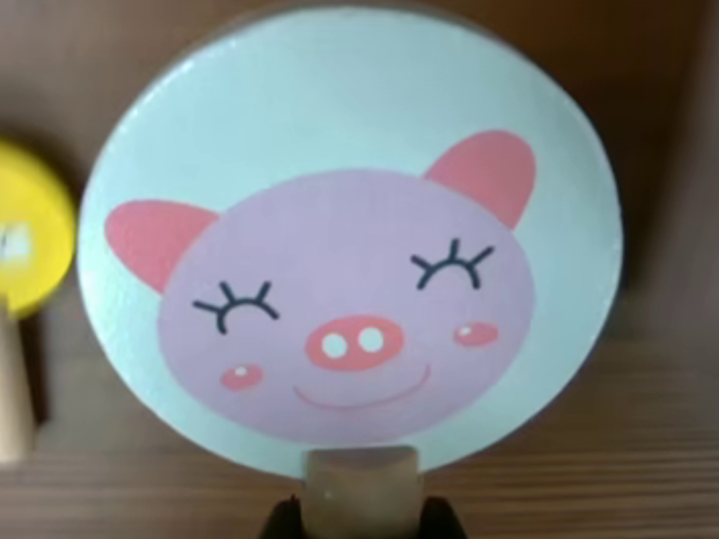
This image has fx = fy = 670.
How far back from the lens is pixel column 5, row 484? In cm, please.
22
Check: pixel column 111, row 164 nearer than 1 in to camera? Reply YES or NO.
NO.
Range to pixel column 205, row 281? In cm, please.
6
